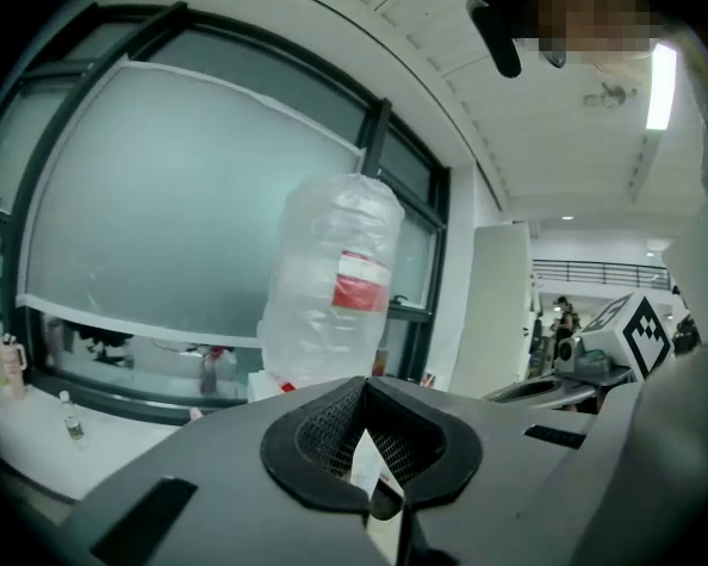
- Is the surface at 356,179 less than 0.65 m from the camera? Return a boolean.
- True
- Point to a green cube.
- Not in view
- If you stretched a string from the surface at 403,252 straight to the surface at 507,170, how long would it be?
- 1.837 m
